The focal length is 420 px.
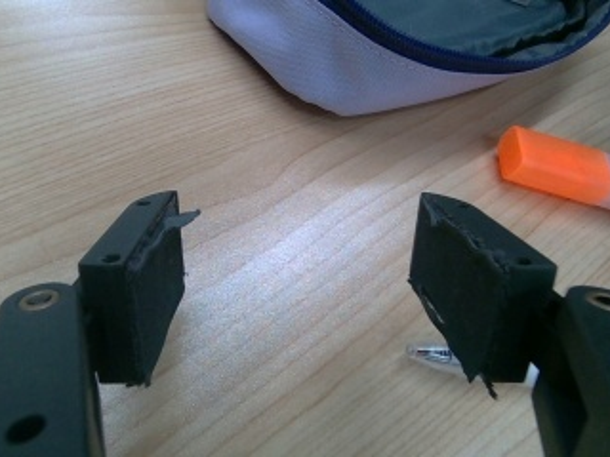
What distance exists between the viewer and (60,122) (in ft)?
0.46

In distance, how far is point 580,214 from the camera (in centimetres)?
18.1

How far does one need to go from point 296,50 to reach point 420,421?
0.433 ft

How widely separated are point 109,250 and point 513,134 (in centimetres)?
16.4

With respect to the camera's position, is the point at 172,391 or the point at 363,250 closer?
the point at 172,391

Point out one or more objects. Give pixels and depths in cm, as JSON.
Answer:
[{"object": "pen", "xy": [429, 355], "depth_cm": 12.4}]

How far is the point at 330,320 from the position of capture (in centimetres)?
12.7

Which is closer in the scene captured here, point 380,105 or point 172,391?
point 172,391

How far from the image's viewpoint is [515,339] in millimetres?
79

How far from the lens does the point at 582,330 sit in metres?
0.07

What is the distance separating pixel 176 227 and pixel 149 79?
0.10 metres

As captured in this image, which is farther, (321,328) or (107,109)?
(107,109)

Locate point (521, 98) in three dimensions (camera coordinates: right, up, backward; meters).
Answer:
(0.108, 0.066, -0.216)

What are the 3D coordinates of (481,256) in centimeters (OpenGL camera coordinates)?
(3.3, -0.5, -8.0)

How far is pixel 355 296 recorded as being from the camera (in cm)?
13.4

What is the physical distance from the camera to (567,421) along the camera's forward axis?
0.224ft

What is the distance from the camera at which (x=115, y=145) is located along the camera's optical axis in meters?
0.14

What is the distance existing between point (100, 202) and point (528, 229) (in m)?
0.16
